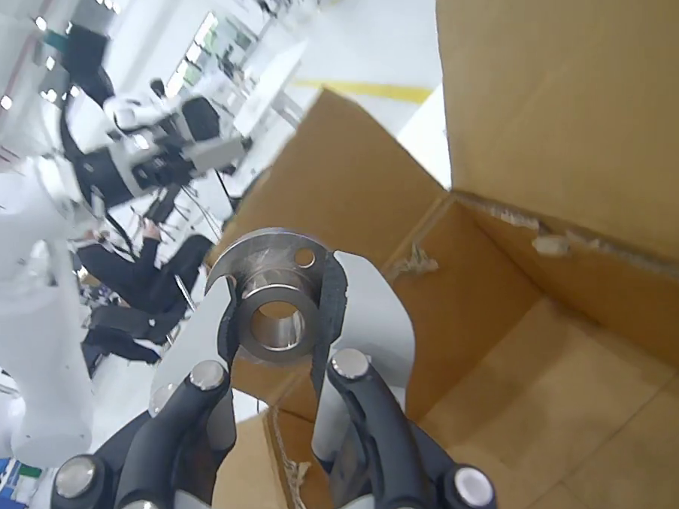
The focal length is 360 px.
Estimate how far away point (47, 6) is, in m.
4.948
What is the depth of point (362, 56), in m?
2.995
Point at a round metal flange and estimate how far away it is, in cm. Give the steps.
Pixel: (274, 267)
Edges: (256, 360), (272, 228)
Apparent size = sqrt((272 - 256)^2 + (360 - 228)^2) = 133 px
Real size ≈ 4.8 cm
Depth = focal length * real size / apparent size = 360 * 4.8 / 133 = 13.0 cm
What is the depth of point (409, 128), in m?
0.655
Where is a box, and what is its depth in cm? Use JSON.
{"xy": [615, 391], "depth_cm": 24.4}
